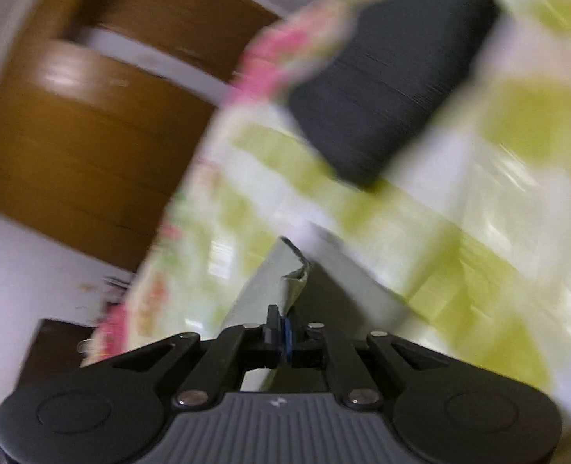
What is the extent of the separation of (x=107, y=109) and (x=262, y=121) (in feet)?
6.79

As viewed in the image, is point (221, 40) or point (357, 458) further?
point (221, 40)

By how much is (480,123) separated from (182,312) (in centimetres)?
55.4

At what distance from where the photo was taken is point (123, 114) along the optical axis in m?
1.93

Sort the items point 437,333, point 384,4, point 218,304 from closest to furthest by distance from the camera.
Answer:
point 437,333 → point 384,4 → point 218,304

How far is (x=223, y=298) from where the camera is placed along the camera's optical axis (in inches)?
15.18

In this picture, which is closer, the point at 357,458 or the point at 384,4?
the point at 357,458

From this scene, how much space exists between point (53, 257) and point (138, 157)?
119.9 cm

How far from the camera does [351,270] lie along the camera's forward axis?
0.708ft

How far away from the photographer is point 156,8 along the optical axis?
2.04m

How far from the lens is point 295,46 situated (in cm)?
64.5

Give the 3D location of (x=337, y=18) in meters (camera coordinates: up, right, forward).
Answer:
(0.441, 0.110, 0.476)

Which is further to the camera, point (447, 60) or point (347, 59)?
point (347, 59)

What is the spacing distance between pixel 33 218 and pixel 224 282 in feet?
9.02

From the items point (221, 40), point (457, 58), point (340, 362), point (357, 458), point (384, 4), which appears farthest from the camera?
point (221, 40)

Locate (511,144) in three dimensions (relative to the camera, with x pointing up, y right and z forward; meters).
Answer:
(0.055, 0.139, 0.133)

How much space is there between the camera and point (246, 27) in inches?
93.57

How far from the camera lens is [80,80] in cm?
169.4

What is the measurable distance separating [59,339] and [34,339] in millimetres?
179

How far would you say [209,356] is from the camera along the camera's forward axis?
74 mm

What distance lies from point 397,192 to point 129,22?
318.3 centimetres

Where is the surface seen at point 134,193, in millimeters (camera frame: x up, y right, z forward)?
(337, -1266, 2210)

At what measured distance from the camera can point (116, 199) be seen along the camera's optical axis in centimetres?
218.1
